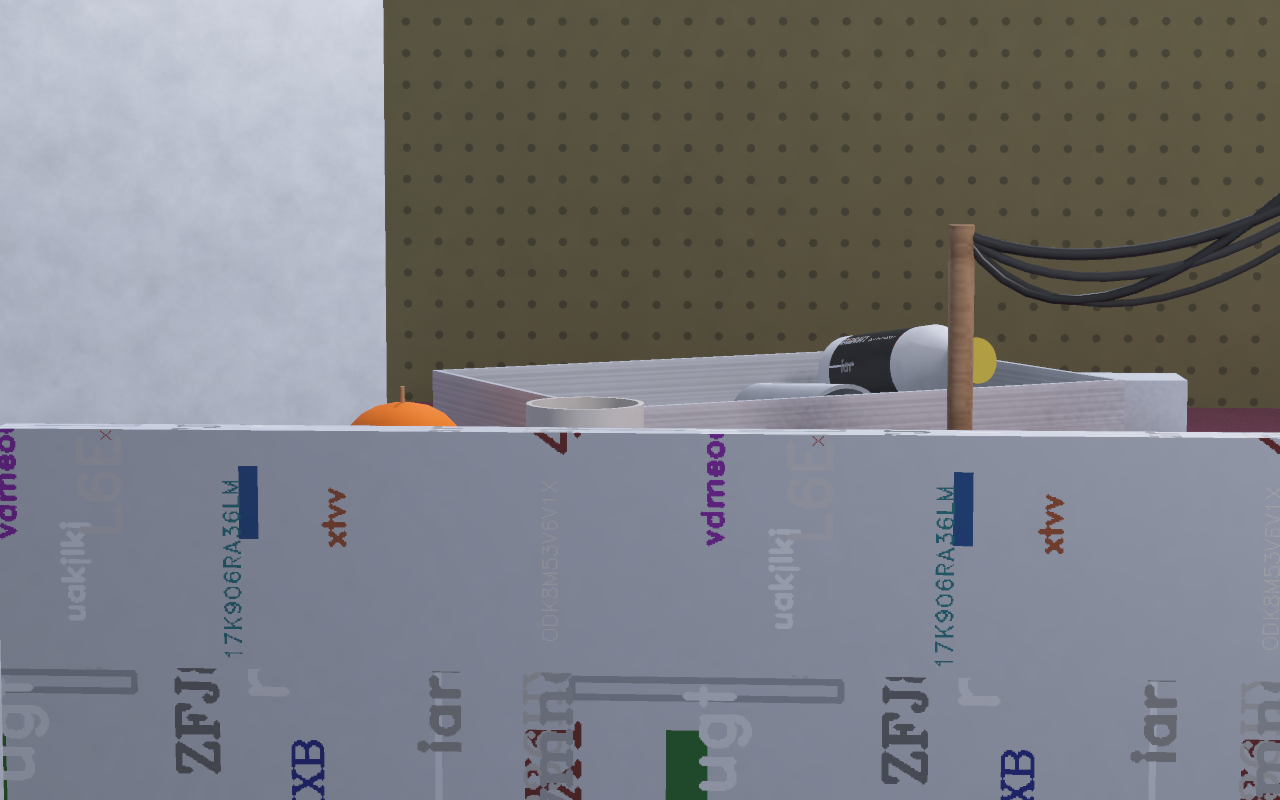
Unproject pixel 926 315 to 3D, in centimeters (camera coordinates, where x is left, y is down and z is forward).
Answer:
(-23.7, -7.0, 243.6)

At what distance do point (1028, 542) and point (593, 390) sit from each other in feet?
2.600

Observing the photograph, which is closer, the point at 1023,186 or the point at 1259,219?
the point at 1259,219

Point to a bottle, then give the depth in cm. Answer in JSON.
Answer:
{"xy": [899, 360], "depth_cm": 194.7}

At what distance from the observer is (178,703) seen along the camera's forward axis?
4.269 ft

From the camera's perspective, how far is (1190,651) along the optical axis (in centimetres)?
127.2

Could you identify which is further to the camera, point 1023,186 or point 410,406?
point 1023,186

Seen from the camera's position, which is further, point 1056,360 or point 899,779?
point 1056,360

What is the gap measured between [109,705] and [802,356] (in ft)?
2.931

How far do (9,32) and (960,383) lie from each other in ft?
8.420

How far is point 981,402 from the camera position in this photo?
6.149 ft

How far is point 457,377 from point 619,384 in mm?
144

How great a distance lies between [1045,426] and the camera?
1.898 m

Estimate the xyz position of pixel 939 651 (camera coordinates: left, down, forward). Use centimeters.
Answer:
(-13.0, 10.9, 127.8)

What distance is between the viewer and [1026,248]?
1670 millimetres

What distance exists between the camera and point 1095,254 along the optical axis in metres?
1.662

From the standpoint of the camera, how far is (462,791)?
51.10 inches

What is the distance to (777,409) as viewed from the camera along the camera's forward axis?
180.7 centimetres
